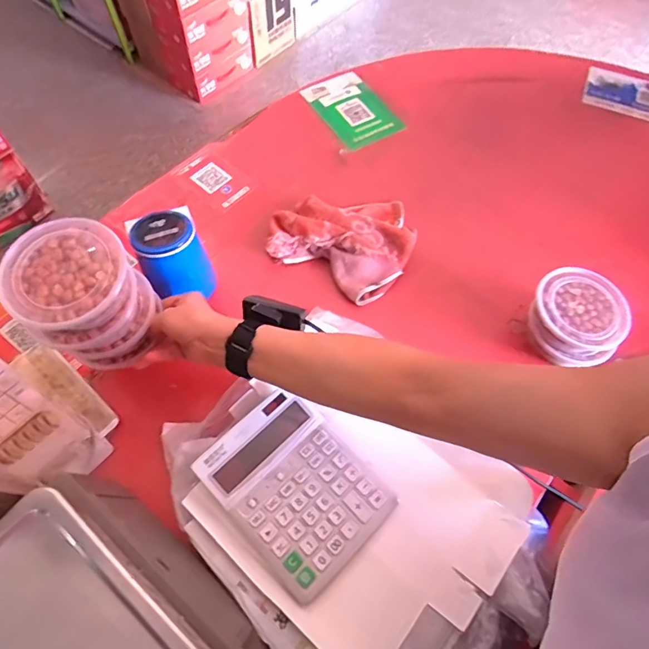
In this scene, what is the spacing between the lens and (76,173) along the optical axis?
1768 mm

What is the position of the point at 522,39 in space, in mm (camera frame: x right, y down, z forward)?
(1028, -1478, 2274)

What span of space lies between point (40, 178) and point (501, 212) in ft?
5.807

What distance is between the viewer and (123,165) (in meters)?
1.795

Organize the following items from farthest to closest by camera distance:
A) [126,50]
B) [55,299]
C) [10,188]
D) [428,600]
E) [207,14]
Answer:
[126,50] → [207,14] → [10,188] → [428,600] → [55,299]

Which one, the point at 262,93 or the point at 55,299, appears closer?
the point at 55,299

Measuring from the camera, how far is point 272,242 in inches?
24.68

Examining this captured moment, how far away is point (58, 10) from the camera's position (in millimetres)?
2121

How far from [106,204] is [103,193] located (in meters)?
0.046

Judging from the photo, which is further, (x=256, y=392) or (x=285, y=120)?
(x=285, y=120)

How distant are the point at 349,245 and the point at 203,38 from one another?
63.22 inches

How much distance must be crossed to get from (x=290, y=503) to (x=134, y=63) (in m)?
2.244

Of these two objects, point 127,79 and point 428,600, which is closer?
point 428,600

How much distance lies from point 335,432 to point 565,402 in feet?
0.980

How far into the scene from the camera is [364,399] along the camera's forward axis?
0.397 metres

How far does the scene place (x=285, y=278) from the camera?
2.080 ft

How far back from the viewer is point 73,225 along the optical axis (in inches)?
16.59

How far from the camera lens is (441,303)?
637mm

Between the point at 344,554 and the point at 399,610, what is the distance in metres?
0.078

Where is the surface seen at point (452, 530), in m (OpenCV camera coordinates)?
(0.142, 0.229, 0.487)

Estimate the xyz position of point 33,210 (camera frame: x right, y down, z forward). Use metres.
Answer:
(-1.043, -0.407, 1.571)

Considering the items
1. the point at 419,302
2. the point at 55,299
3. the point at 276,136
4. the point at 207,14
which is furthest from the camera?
the point at 207,14

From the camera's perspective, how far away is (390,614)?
0.452m
